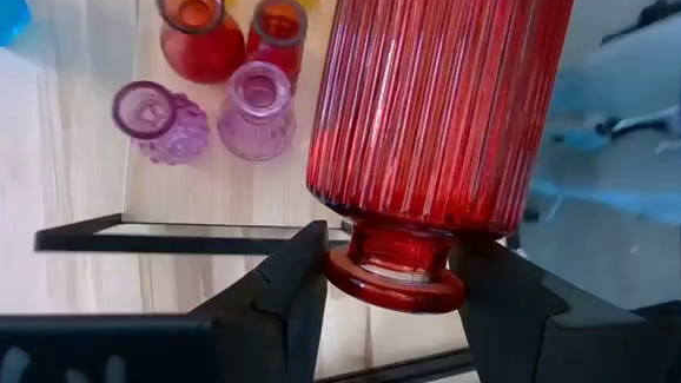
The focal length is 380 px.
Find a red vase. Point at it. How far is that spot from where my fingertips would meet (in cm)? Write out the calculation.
Where the fingertips would meet: at (394, 241), depth ≈ 11.0 cm
Red vase: at (449, 30), depth ≈ 7.6 cm
Ahead = object depth - fingertip depth = 7.6 - 11.0 = -3.4 cm
Right of the fingertips ≈ 0.8 cm
Down from the fingertips ≈ -4.8 cm
Total distance = √(ahead² + right² + down²) = √((-3.4)² + 0.8² + (-4.8)²) = 5.9 cm
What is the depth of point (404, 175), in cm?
7.8
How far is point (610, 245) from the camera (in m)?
1.557
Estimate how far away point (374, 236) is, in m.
0.085
